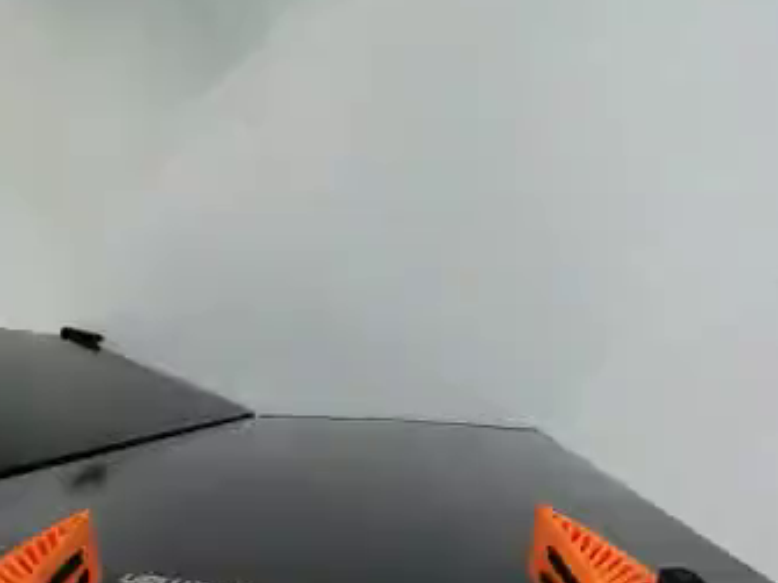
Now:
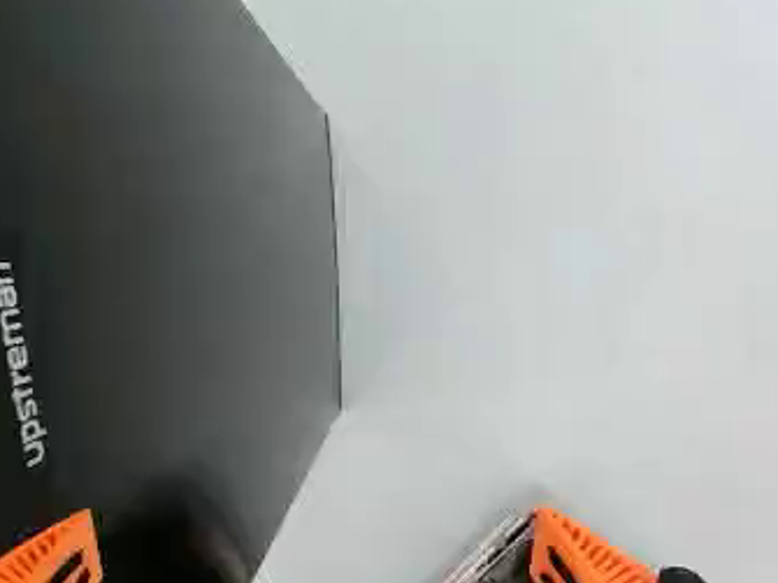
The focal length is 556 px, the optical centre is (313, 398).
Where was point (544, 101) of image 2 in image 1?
[450, 381]
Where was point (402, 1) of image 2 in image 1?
[316, 323]
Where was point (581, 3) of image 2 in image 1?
[460, 303]
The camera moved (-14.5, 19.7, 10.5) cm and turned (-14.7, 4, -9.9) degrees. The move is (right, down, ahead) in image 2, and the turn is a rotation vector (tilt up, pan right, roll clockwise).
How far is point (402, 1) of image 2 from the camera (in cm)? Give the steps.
In image 1: (316, 323)
Lens distortion: small
With the camera's turn undone = (316, 323) rotated by (14.7, -4, 9.9) degrees = (303, 168)
Disparity in y = 168 - 1 = 167 px
Pixels from centre = 168 - 398 = -230 px
Depth = (focal length × move down - pixels from centre × move ahead) / disparity = (556 × 19.7 - (-230) × 10.5) / 167 = (10953.2 - (-2415)) / 167 = 13368.2 / 167 = 80.0 cm
